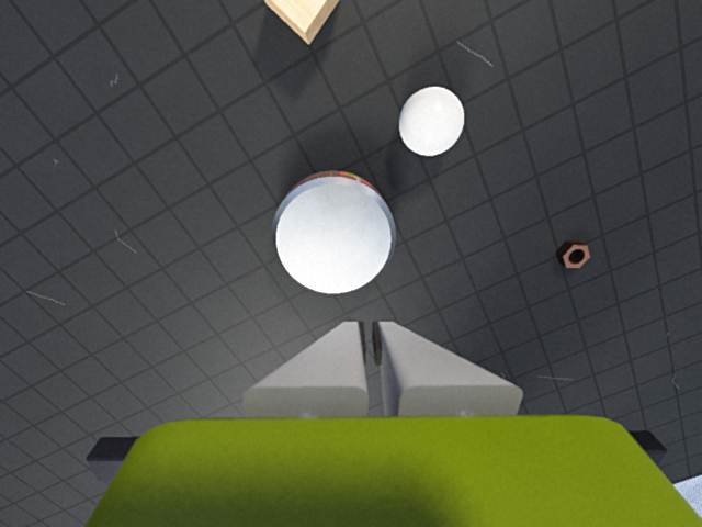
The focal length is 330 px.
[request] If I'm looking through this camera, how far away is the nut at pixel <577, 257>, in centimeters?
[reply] 27.0 cm.
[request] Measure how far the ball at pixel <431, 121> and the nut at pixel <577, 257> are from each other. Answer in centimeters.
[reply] 17.5 cm.
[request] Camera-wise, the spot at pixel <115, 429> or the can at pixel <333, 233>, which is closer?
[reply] The can at pixel <333, 233>.
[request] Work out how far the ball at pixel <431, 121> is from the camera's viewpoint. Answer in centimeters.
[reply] 19.3 cm.
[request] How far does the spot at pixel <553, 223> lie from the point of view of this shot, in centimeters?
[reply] 26.2 cm.
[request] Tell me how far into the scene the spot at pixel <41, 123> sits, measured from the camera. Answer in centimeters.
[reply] 22.0 cm.
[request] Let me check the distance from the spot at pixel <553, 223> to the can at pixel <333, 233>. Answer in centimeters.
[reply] 17.6 cm.
